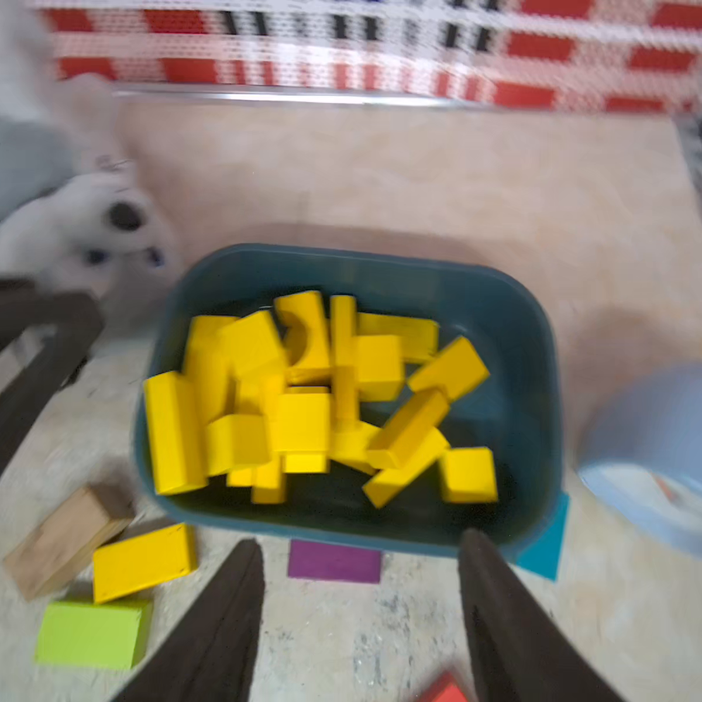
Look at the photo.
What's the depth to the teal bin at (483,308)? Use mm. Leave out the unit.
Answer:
280
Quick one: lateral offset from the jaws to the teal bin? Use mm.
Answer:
right 88
